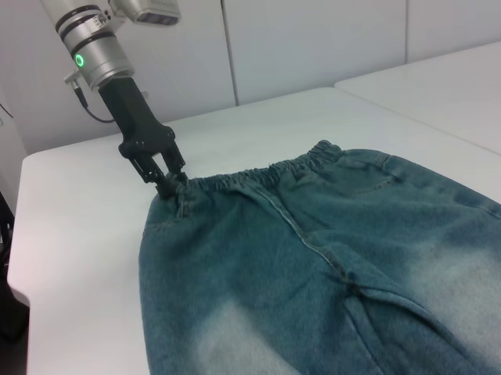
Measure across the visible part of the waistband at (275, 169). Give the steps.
Real span: about 19.5 cm
Endpoints: (205, 190), (342, 150)
Span in pixels = sqrt((342 - 205)^2 + (190 - 150)^2) = 143 px
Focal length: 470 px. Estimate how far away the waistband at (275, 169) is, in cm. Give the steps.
Distance = focal length * real span / span in pixels = 470 * 19.5 / 143 = 64.1 cm
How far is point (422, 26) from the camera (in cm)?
101.2
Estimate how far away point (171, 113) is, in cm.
91.7
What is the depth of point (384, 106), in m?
0.814
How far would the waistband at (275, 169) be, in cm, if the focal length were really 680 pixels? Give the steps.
Distance = focal length * real span / span in pixels = 680 * 19.5 / 143 = 92.7 cm
